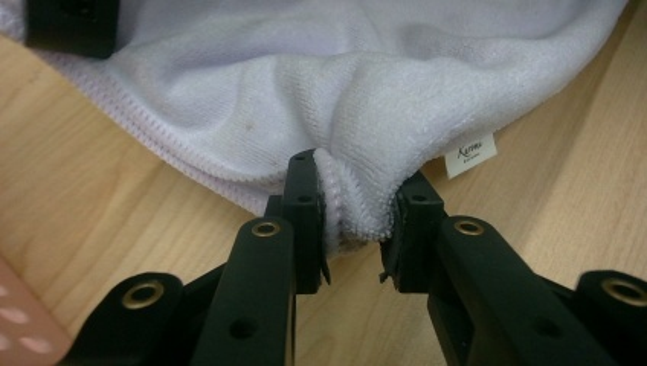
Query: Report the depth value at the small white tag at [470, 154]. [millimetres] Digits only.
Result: 141
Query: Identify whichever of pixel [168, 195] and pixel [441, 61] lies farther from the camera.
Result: pixel [168, 195]
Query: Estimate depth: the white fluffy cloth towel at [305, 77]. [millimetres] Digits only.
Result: 125
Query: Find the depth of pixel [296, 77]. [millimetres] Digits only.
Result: 127
